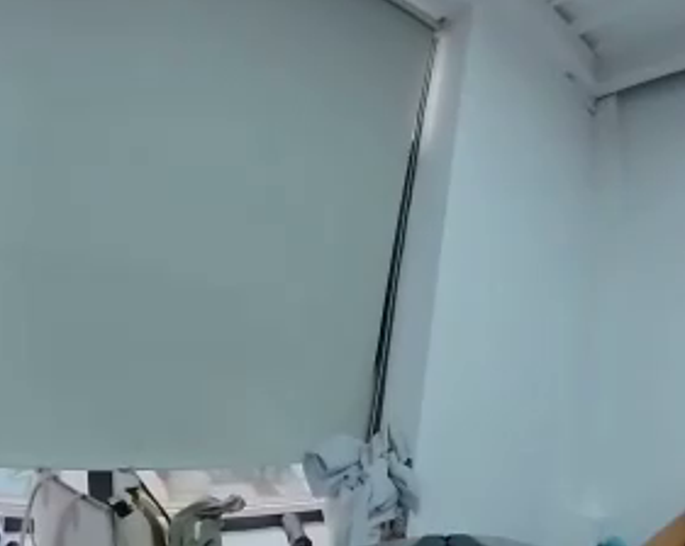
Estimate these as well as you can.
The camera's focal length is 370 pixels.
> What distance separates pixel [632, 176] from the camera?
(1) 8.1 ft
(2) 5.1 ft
2
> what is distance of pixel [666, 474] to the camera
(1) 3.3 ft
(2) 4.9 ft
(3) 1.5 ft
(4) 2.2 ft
1
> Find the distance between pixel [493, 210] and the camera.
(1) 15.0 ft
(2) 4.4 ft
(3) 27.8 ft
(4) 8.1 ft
2
